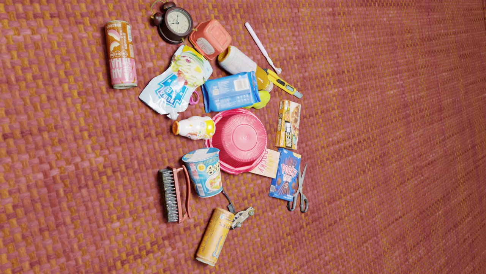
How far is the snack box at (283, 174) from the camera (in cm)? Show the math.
Edges: (290, 150), (280, 198)
True span ≈ 15.8 cm
Span in pixels = √((290 − 280)² + (198 − 150)²) = 49 px
Focal length ≈ 350 px
Depth = focal length × true span ÷ span in pixels = 350 × 15.8 ÷ 49 = 112.9 cm
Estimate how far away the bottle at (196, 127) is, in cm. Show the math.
Edges: (171, 127), (215, 127)
True span ≈ 11.4 cm
Span in pixels = 215 − 171 = 44 px
Depth = focal length × true span ÷ span in pixels = 350 × 11.4 ÷ 44 = 90.7 cm
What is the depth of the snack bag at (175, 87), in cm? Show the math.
Edges: (199, 53), (153, 109)
True span ≈ 18.5 cm
Span in pixels = √((199 − 153)² + (109 − 53)²) = 72 px
Depth = focal length × true span ÷ span in pixels = 350 × 18.5 ÷ 72 = 89.9 cm
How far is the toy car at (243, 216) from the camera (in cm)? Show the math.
Edges: (230, 228), (252, 207)
True span ≈ 8.8 cm
Span in pixels = √((252 − 230)² + (228 − 207)²) = 30 px
Depth = focal length × true span ÷ span in pixels = 350 × 8.8 ÷ 30 = 102.7 cm
